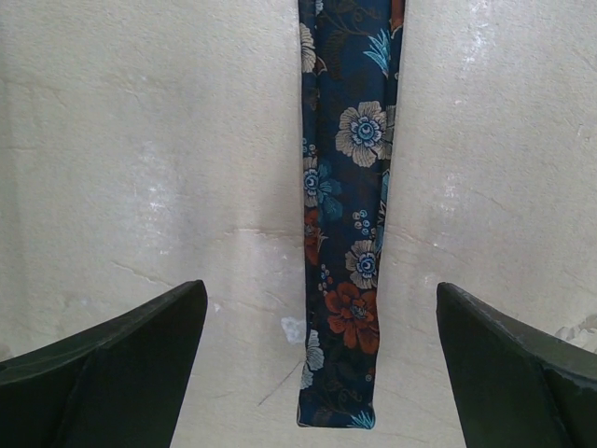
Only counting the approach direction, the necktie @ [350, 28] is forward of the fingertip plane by 8 cm.
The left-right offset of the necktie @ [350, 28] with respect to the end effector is 1 cm to the right.
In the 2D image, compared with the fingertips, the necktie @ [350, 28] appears higher.
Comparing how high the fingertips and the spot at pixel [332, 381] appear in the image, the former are higher.
